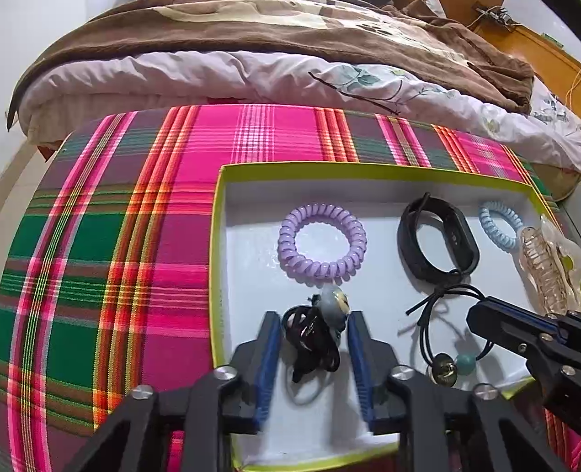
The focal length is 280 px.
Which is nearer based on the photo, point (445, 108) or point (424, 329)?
point (424, 329)

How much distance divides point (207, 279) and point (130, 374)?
0.224 ft

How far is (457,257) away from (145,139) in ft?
0.864

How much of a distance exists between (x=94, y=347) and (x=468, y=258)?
0.761ft

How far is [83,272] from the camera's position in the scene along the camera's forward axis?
0.456ft

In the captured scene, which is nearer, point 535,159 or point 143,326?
point 143,326

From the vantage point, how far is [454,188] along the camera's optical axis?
189 millimetres

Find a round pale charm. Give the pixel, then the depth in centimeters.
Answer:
(333, 303), 11.5 centimeters

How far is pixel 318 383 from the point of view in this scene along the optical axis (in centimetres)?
12.1

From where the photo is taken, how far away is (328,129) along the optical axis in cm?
24.4

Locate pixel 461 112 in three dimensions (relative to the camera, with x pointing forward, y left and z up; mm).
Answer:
(497, -374, 282)

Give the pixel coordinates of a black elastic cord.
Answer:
(445, 329)

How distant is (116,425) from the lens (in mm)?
52

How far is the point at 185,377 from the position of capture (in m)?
0.117

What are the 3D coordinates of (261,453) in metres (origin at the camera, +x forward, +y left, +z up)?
(0.099, 0.016, -0.098)

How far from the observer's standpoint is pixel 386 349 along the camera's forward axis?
3.50 inches

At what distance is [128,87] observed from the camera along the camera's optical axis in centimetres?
41.4

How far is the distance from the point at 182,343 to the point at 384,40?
945 millimetres
